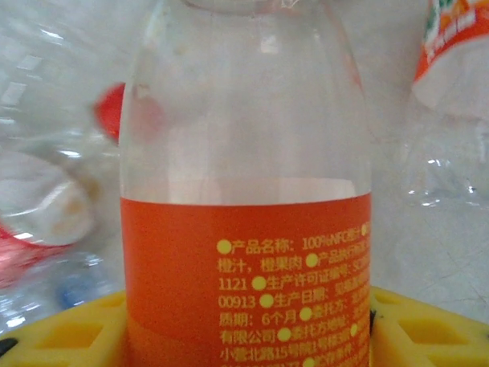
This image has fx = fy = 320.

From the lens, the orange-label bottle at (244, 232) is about 0.054 m away.
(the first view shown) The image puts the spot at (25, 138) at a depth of 0.218 m.
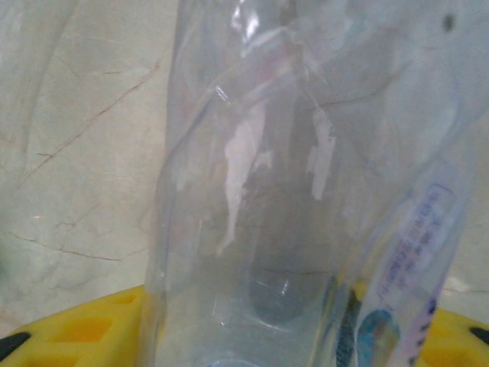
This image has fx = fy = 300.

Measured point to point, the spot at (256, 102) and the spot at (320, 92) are 0.019 m apart.
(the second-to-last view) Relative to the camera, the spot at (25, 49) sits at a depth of 0.221 m.
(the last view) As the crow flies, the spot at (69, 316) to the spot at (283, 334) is 0.063 m.
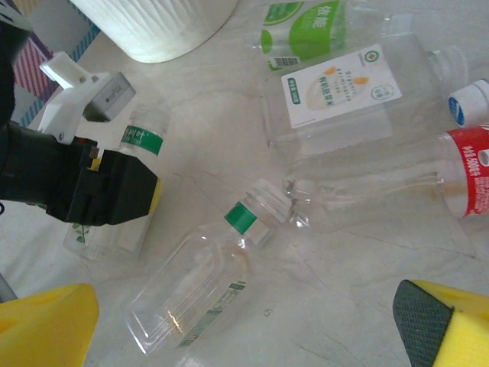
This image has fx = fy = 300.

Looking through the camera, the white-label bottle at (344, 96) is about 0.247 m away.
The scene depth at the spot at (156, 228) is 0.328 m.
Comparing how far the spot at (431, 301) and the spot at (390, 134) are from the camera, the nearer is the spot at (431, 301).
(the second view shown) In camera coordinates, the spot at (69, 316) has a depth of 0.069 m.
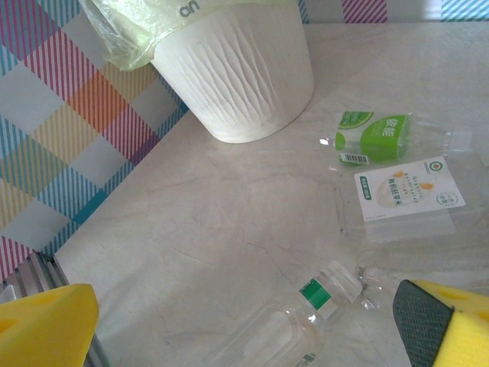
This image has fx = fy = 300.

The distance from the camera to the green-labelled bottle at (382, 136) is 0.339 m.
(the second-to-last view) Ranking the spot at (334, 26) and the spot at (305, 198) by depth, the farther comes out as the spot at (334, 26).
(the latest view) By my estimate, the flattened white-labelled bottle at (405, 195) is 0.293 m from the camera.
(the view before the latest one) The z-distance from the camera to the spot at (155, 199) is 0.280 m.
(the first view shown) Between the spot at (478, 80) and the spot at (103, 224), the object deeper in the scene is the spot at (103, 224).
